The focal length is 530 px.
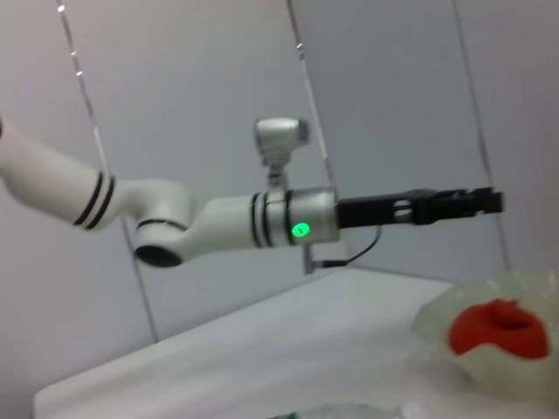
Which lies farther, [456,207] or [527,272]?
[527,272]

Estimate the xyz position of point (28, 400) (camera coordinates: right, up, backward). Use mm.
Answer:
(-396, -292, -821)

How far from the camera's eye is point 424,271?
871mm

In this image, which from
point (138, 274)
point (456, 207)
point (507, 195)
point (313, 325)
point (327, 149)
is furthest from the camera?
point (327, 149)

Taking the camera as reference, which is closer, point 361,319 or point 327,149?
point 361,319

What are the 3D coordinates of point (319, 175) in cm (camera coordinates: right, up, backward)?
(6.7, 6.9, -104.4)

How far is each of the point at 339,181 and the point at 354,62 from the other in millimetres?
239

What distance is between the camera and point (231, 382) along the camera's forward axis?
2.137ft

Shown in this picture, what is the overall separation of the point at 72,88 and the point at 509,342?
0.730 metres

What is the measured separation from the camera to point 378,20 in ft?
2.636

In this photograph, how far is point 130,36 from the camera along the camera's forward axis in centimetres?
89.0

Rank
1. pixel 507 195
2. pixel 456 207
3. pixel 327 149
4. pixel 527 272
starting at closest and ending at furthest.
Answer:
pixel 456 207 < pixel 527 272 < pixel 507 195 < pixel 327 149

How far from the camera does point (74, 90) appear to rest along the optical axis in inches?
33.67

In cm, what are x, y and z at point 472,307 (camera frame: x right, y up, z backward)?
(18.4, -9.6, -52.4)

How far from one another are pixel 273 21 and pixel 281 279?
490 millimetres

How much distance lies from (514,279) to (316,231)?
0.245 metres

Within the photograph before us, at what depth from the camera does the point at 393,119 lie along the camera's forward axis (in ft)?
2.741

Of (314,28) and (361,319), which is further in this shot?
(314,28)

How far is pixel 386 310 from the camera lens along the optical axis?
77.4cm

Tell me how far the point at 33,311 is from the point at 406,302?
1.878ft

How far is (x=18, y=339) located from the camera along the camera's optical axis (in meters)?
0.818

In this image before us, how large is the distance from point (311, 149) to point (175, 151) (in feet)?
0.879

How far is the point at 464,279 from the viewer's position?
0.789 meters
